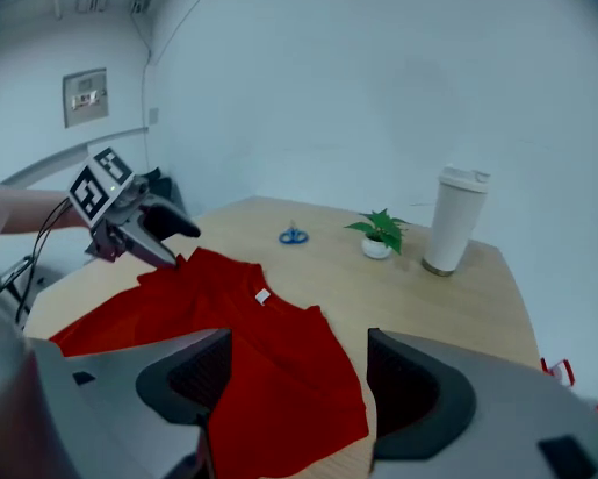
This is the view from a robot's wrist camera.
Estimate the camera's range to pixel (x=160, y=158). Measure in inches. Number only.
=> 56
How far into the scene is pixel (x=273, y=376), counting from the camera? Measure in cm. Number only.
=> 15
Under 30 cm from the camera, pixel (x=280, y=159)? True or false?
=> false
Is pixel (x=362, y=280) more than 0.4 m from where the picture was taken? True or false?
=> false
